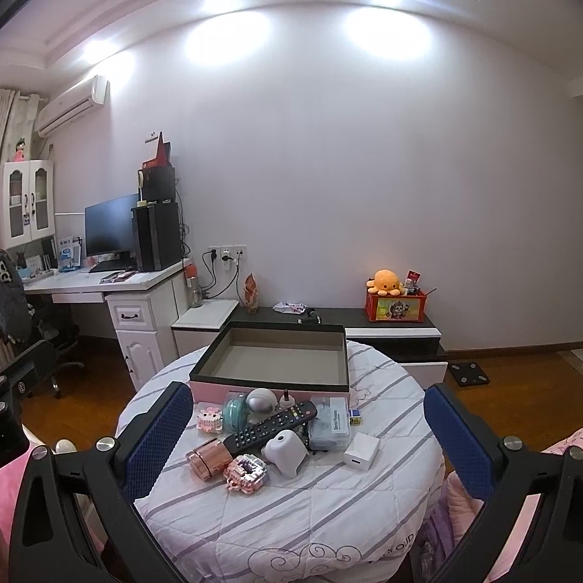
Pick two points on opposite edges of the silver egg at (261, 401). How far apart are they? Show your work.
Physical size ~ 4.9 cm
Opposite edges: (245, 401), (277, 401)
Apparent size = 277 - 245 = 32 px
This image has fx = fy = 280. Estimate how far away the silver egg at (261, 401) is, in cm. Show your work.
Depth = focal length * physical size / apparent size = 280 * 4.9 / 32 = 42.9 cm
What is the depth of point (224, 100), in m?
1.302
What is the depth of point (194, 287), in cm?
160.4
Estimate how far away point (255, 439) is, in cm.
35.8
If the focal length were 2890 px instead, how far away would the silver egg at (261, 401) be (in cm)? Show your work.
Depth = focal length * physical size / apparent size = 2890 * 4.9 / 32 = 442.5 cm
